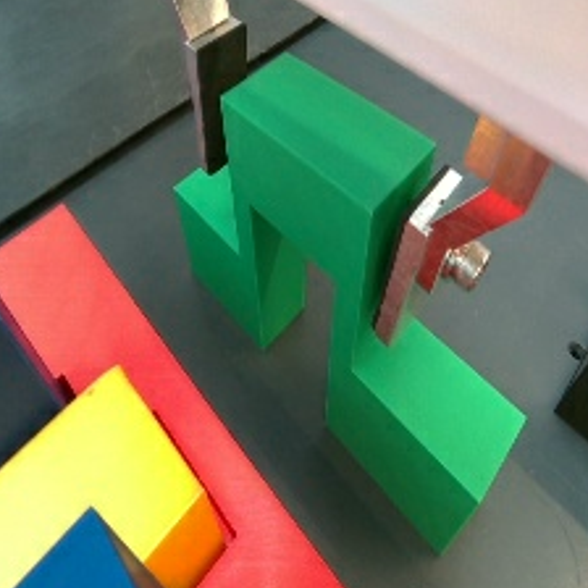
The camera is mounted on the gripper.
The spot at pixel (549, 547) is 0.0 inches above the tabletop.
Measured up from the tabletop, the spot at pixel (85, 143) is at 0.6 inches.
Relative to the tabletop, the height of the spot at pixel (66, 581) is 4.3 inches.
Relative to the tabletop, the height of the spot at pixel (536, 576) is 0.0 inches.
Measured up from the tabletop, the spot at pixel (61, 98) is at 1.4 inches.
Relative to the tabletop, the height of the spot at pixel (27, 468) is 3.2 inches.
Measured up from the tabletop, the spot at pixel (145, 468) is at 3.2 inches.
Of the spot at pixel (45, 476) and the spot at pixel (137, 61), the spot at pixel (45, 476) is higher.
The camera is 6.7 inches above the tabletop.
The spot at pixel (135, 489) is 3.2 inches above the tabletop.
